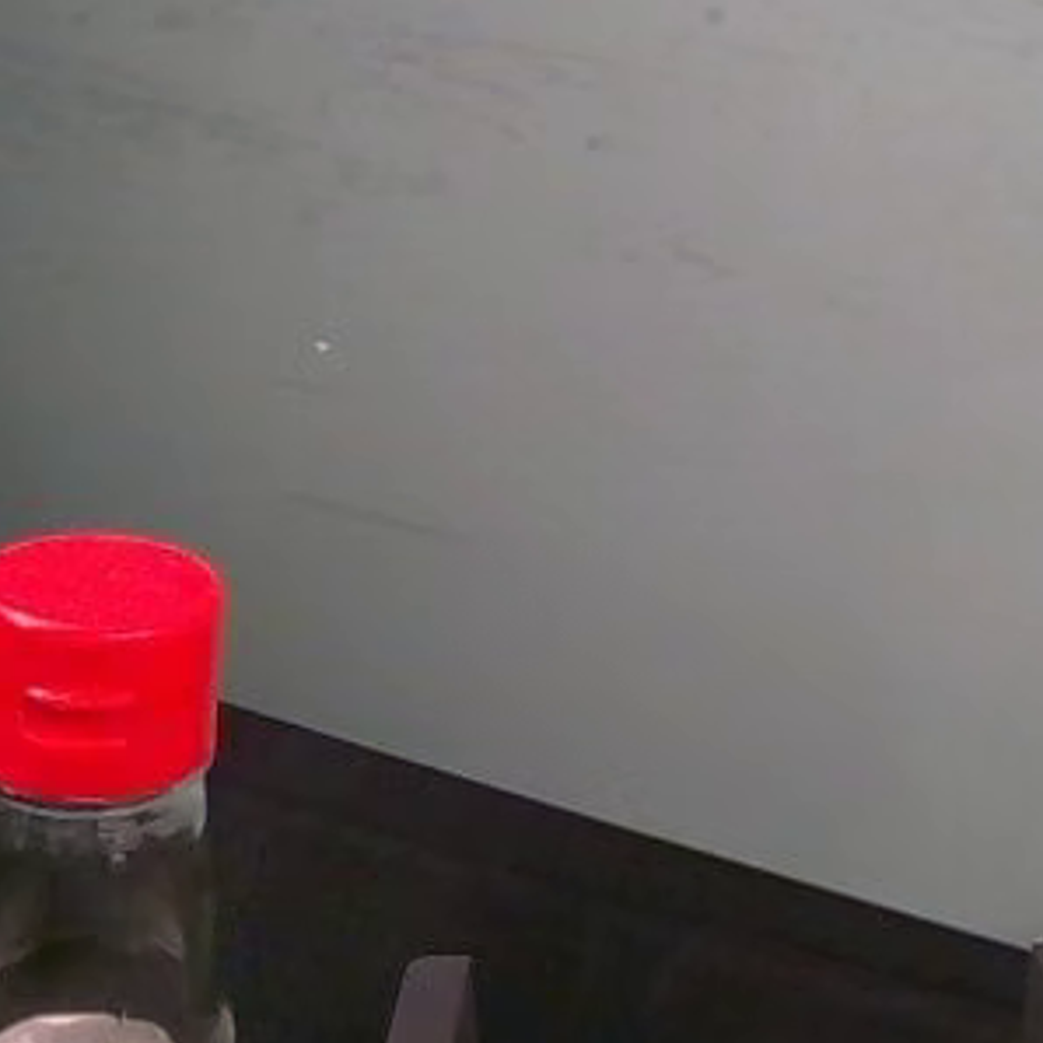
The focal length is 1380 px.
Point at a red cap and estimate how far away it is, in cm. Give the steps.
Pixel: (92, 628)
Endpoints: (85, 799), (99, 536)
Span in pixels = √((99 - 85)² + (799 - 536)²) = 263 px
True span ≈ 3.2 cm
Distance from the camera = focal length × true span / span in pixels = 1380 × 3.2 / 263 = 16.8 cm
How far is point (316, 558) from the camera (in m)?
0.793
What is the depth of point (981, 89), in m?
0.638
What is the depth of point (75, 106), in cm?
74.4
